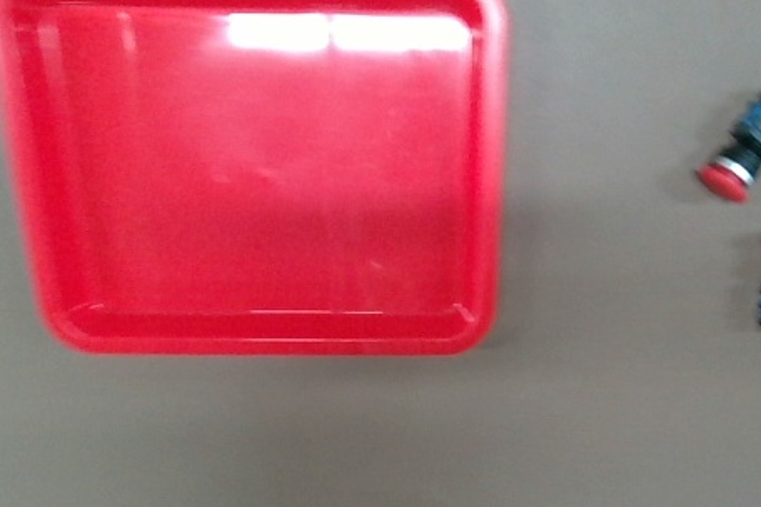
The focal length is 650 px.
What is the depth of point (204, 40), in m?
0.438
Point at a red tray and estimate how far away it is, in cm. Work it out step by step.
Position in the image: (246, 149)
Edges: (9, 154), (501, 163)
Span in the image = sqrt((501 - 9)**2 + (163 - 154)**2) = 492 px
True span ~ 33.3 cm
Distance = focal length * true span / span in the image = 650 * 33.3 / 492 = 44.0 cm
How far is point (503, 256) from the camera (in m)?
0.493
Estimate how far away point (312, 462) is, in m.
0.547
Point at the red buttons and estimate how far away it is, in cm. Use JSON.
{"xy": [758, 139], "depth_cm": 44.4}
